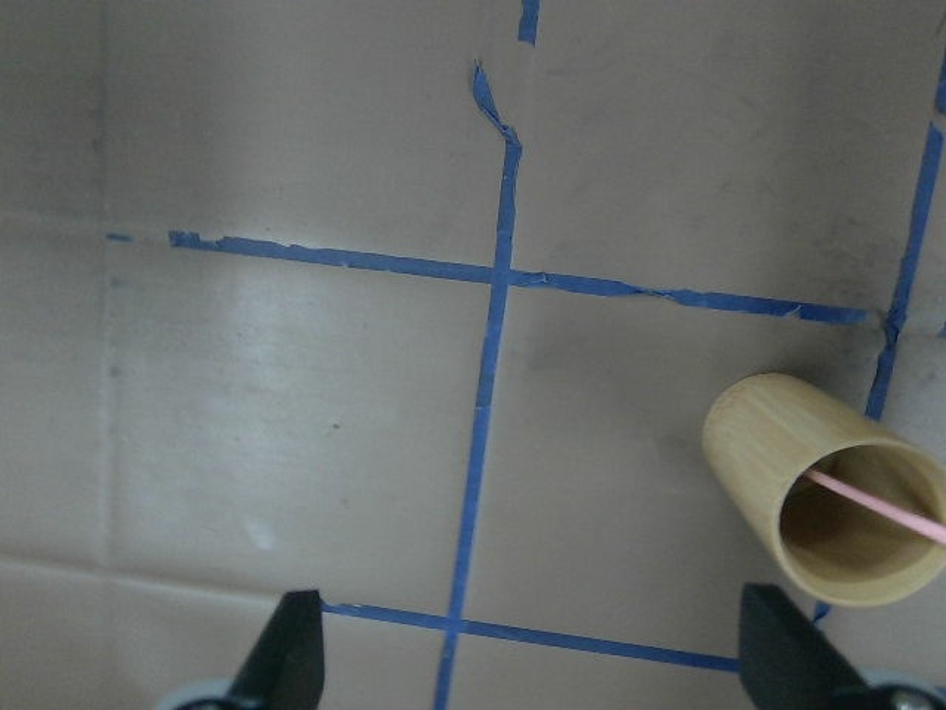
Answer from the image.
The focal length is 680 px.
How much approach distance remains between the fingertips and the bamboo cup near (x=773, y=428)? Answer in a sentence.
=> In the gripper's forward direction, the gap from the tips to the bamboo cup near (x=773, y=428) measures 0.186 m.
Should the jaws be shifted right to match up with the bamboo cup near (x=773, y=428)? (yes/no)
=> Yes
